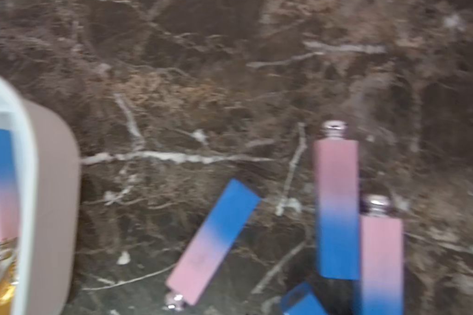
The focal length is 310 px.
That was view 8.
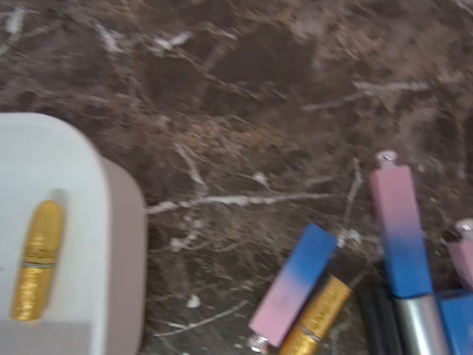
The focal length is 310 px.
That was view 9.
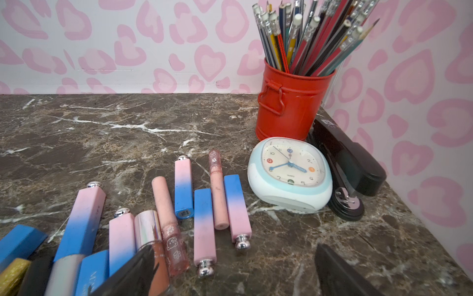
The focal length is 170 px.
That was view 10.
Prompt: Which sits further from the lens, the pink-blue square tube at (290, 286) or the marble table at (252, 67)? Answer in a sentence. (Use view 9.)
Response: Between the pink-blue square tube at (290, 286) and the marble table at (252, 67), the one that lies farther from the camera is the marble table.

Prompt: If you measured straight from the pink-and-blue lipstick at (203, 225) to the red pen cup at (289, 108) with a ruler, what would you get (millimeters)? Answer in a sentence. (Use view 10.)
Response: From the pink-and-blue lipstick at (203, 225) to the red pen cup at (289, 108) it is 173 mm.

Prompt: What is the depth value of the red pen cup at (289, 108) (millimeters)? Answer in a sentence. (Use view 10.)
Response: The red pen cup at (289, 108) sits 225 mm from the camera.

